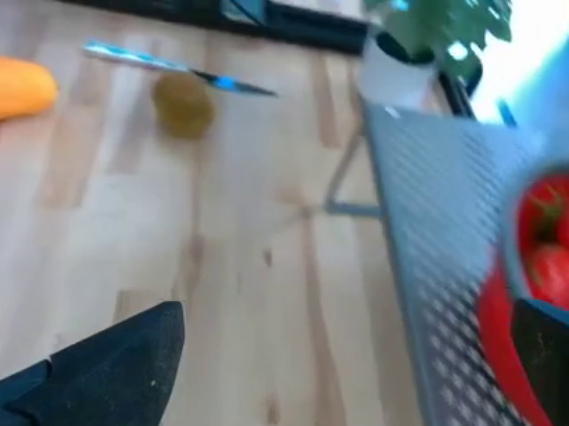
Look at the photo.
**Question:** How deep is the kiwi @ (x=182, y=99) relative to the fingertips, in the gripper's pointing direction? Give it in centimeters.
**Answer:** 38.5 cm

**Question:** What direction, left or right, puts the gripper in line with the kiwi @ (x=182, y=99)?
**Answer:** left

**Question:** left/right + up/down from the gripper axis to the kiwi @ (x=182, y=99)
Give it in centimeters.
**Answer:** 14.8 cm to the left, then 3.6 cm up

